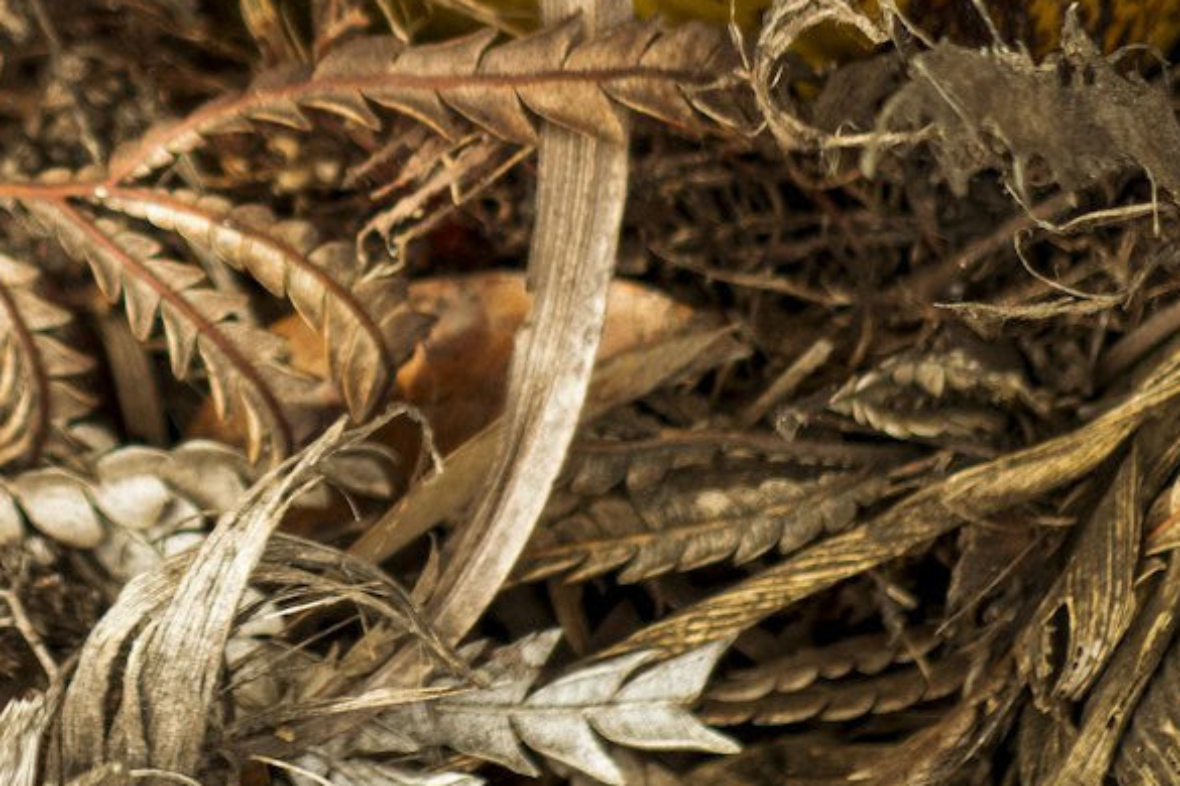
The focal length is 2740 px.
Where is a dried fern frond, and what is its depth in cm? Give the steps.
Location: (462, 89)
Endpoints: (113, 160), (729, 59)
Apparent size = sqrt((729 - 113)^2 + (160 - 59)^2) = 624 px
True size ≈ 8.1 cm
Distance = focal length * true size / apparent size = 2740 * 8.1 / 624 = 35.6 cm
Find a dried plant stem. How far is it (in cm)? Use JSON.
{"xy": [555, 301], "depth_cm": 35.8}
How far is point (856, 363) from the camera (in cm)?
37.1
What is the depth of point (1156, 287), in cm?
35.8
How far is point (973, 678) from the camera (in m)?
0.354
